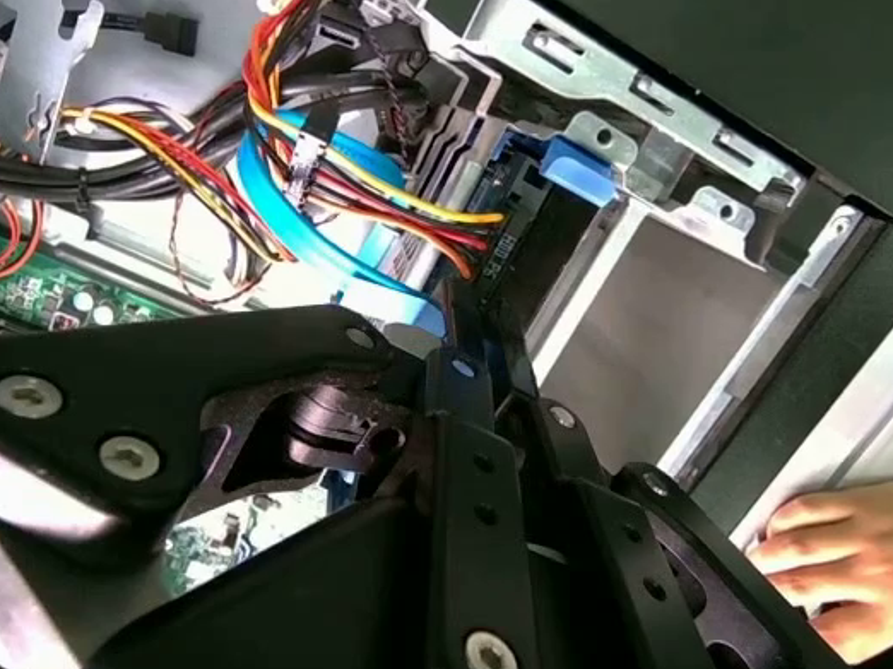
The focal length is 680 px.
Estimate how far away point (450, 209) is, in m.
0.163
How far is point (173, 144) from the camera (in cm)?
21.9
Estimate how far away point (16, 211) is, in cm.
26.7
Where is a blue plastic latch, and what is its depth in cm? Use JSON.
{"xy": [575, 170], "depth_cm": 14.8}
